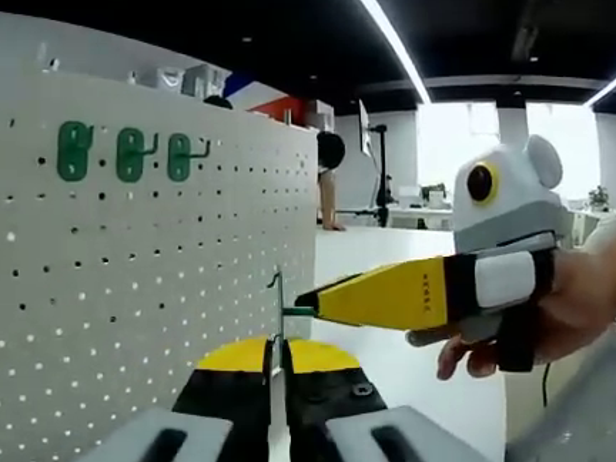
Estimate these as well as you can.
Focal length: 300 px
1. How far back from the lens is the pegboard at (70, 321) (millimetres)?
approx. 171 mm
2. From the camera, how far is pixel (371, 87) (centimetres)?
approx. 466.1 cm
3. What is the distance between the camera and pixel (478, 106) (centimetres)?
approx. 469.3 cm
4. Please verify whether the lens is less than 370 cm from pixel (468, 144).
no
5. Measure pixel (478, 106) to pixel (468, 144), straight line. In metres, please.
approx. 0.804 m
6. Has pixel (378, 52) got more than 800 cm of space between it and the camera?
no
